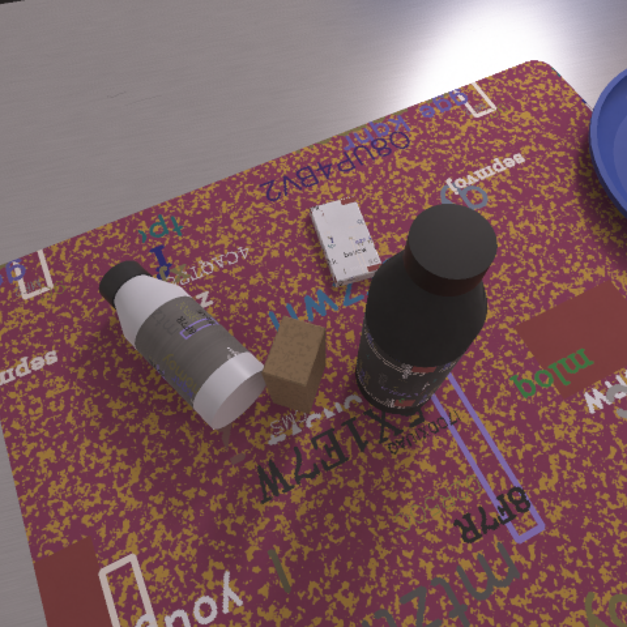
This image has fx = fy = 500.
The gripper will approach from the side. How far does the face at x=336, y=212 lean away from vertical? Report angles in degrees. 90°
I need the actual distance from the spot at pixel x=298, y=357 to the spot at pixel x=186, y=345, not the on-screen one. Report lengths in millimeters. 66 mm
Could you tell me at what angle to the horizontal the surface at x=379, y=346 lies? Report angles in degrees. 90°
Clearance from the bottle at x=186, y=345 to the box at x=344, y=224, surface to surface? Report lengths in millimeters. 75 mm
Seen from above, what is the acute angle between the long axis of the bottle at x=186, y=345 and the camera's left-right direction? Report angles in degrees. 44°
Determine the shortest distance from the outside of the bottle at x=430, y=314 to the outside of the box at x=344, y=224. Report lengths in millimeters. 42 mm
